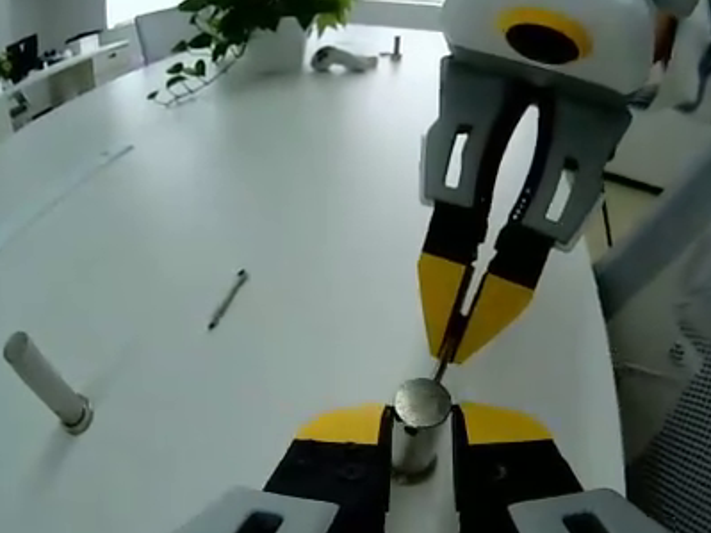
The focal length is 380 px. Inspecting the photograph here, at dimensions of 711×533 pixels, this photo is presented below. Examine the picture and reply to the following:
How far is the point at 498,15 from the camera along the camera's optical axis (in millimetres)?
84

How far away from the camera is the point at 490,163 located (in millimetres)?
145

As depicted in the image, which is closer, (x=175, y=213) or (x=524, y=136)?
(x=175, y=213)

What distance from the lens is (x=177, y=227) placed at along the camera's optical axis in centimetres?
30.7

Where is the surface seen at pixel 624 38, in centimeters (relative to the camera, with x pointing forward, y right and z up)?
(7.0, 7.2, 6.3)

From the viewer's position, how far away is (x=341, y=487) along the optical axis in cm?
7.2

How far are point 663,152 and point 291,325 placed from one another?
8.474ft

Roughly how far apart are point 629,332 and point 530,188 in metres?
0.193

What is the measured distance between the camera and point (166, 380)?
19.5 centimetres

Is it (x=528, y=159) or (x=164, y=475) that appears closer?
(x=164, y=475)

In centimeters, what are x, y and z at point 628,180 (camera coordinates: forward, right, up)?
(196.5, 177.3, 54.9)

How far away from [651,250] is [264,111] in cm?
53.3

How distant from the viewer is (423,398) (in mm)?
123

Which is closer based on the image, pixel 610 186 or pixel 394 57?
pixel 394 57

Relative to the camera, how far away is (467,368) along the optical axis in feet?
0.667

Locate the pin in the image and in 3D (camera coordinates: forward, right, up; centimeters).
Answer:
[424, 409], at (12.0, 2.2, -4.9)

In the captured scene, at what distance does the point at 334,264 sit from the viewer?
0.892 feet

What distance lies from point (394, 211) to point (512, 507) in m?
0.284
